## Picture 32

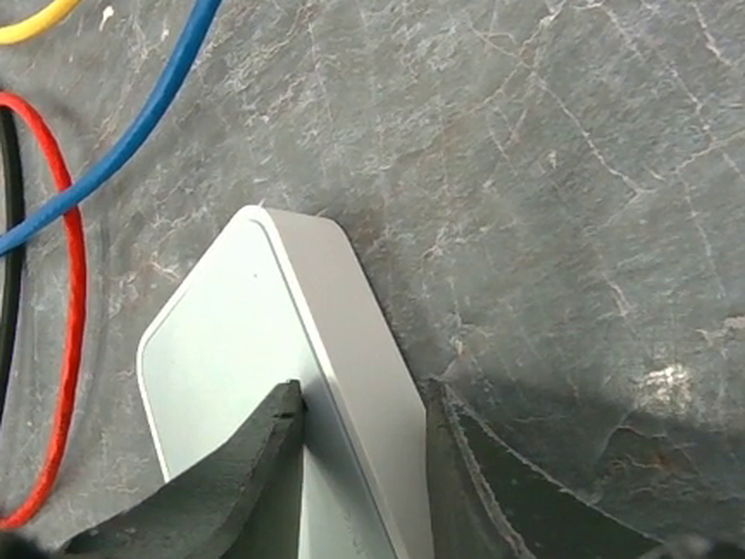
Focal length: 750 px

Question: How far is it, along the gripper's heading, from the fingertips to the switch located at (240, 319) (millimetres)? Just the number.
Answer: 20

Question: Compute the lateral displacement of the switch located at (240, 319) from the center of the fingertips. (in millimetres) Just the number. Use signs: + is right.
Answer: -27

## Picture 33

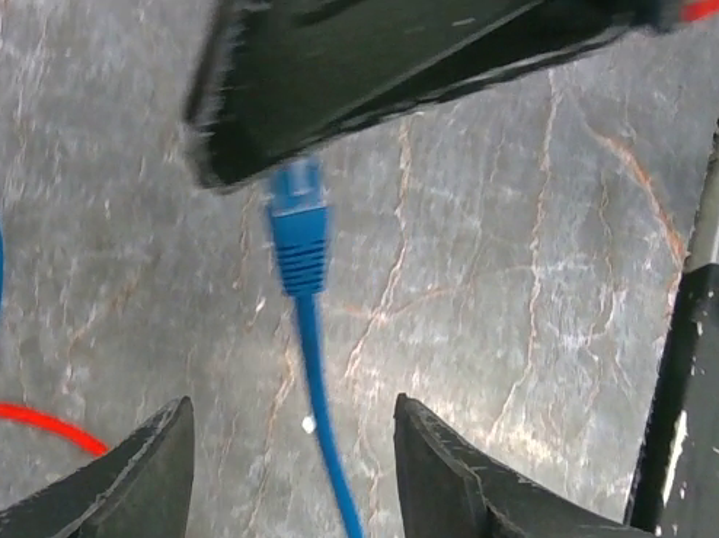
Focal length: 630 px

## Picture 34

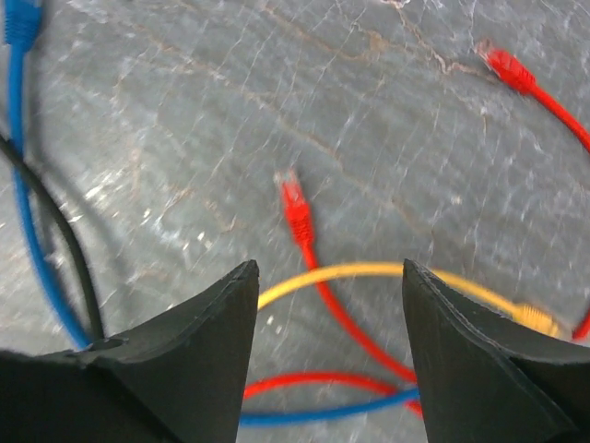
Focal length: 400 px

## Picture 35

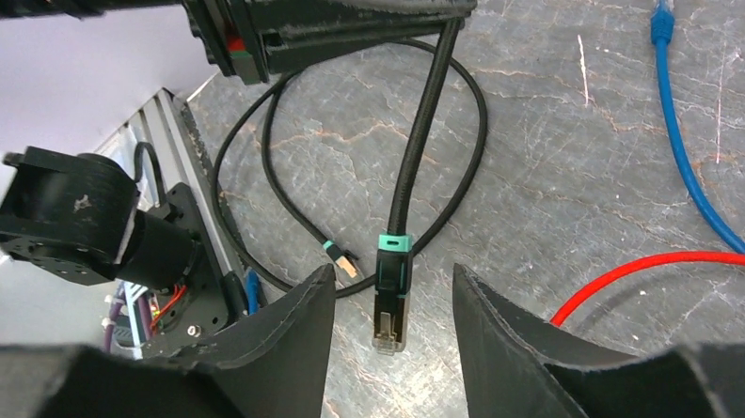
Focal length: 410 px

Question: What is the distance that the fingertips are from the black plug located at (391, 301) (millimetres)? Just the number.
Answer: 15

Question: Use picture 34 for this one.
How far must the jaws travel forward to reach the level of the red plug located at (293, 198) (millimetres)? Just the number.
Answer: 68

